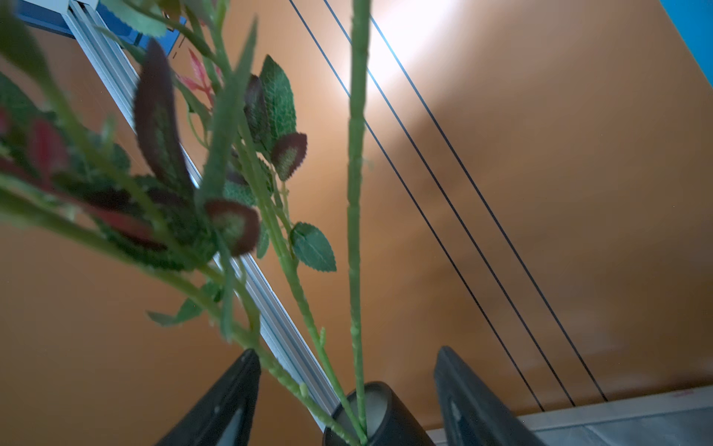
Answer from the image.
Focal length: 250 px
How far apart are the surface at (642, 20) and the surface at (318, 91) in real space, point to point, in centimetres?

34.2

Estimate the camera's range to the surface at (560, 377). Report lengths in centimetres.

33.2

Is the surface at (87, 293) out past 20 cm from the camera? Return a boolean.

true

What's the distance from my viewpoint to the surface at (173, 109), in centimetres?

7.1

